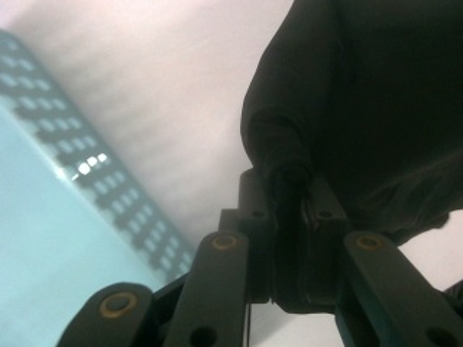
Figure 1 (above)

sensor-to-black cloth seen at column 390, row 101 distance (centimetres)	20.2
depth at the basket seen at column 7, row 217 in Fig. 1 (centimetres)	24.8
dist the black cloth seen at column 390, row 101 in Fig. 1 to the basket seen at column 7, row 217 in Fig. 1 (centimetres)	29.1
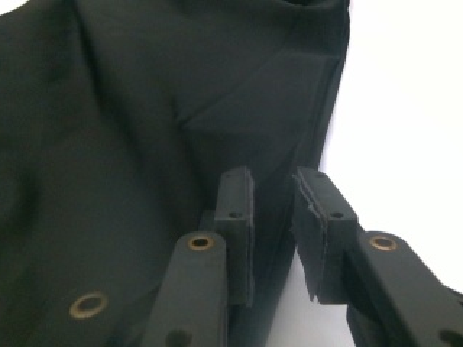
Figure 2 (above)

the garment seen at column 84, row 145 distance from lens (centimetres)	18.4
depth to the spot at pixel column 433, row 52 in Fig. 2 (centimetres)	19.1
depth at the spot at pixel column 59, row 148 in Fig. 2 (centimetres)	18.5
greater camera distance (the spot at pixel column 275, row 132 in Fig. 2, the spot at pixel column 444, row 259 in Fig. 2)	spot at pixel column 275, row 132 in Fig. 2
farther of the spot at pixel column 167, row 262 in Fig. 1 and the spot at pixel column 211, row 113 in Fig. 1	spot at pixel column 211, row 113 in Fig. 1
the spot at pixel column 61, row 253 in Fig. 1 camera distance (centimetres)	25.5
